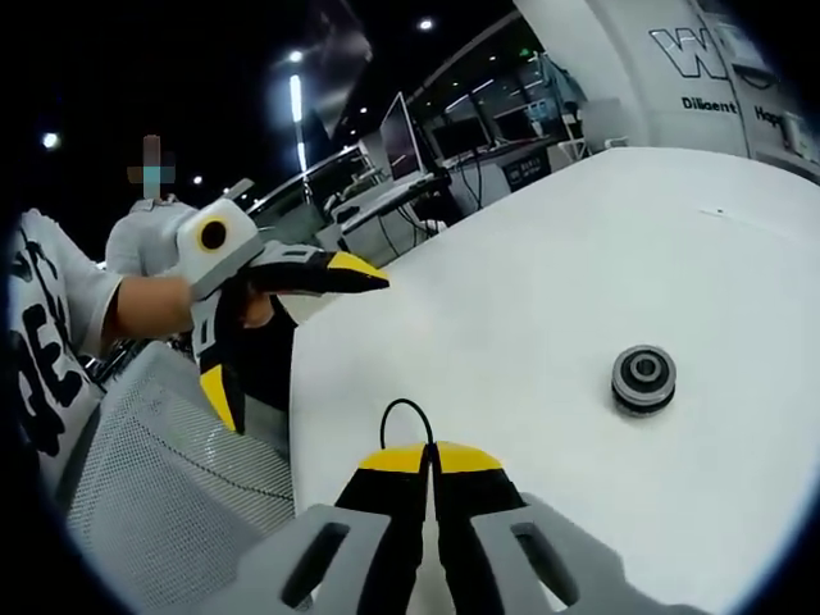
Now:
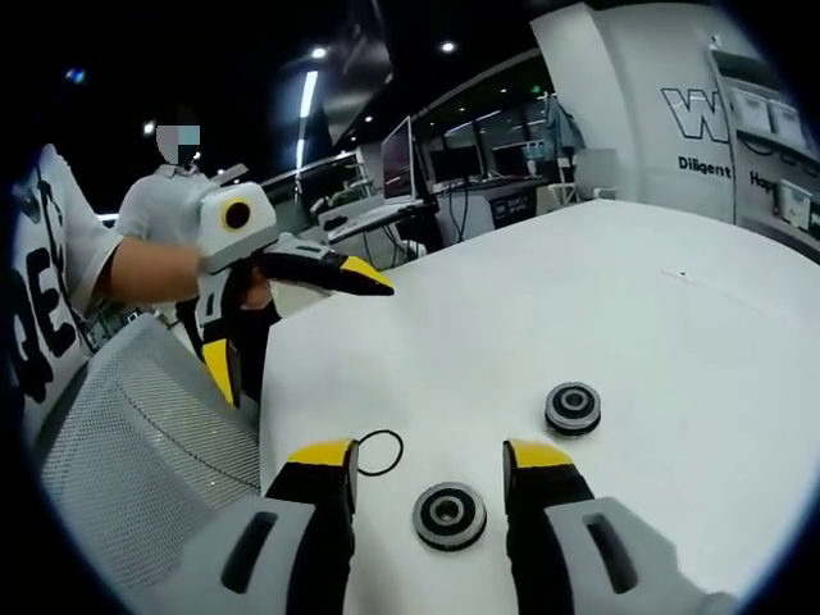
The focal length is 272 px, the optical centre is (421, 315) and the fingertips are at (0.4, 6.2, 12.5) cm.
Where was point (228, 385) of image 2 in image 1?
[228, 412]
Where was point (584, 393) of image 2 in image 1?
[656, 359]
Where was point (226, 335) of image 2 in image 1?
[221, 360]
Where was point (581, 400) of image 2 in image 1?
[653, 367]
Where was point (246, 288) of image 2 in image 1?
[244, 306]
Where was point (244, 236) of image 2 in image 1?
[225, 255]
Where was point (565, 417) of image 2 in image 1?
[637, 390]
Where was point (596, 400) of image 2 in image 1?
[670, 366]
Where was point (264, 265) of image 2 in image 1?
[256, 279]
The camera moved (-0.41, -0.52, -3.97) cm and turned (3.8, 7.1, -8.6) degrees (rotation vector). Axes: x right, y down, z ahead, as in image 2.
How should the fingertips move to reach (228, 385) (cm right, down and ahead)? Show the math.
In image 1: (228, 412)
Lens distortion: too large to triangulate
Depth ≈ 13.1 cm
Right of the camera ≈ -11.7 cm
Down from the camera ≈ 4.2 cm
Offset = (right, down, depth) − fingertips = (-11.7, 4.2, 13.1) − (0.4, 6.2, 12.5) = (-12.1, -2.0, 0.6) cm
Would closing now pinch that exact spot? no
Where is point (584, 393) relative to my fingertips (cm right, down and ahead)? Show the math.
In image 1: (656, 359)
Lens distortion: too large to triangulate
Depth ≈ 16.0 cm
Right of the camera ≈ 11.5 cm
Down from the camera ≈ 5.5 cm
Offset = (right, down, depth) − fingertips = (11.5, 5.5, 16.0) − (0.4, 6.2, 12.5) = (11.1, -0.7, 3.5) cm
Would closing now pinch that exact spot? no
